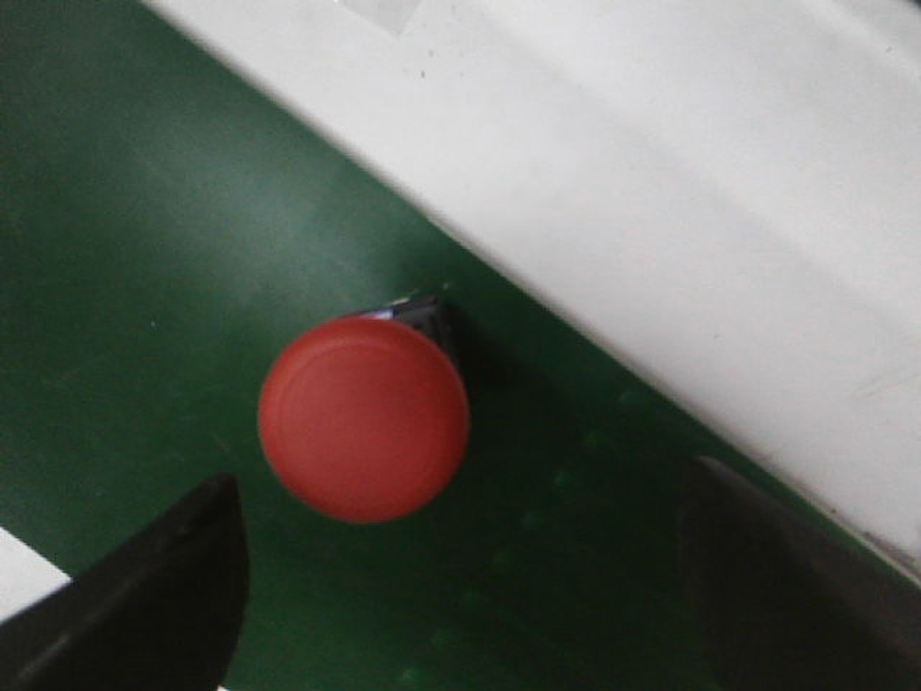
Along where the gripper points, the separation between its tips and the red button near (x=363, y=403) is 0.8 cm.
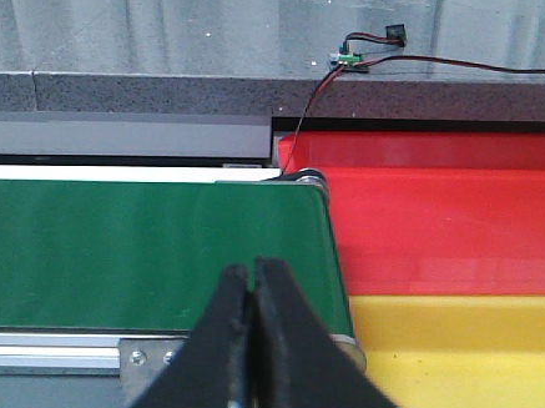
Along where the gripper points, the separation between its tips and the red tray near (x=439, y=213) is 37.6 cm.
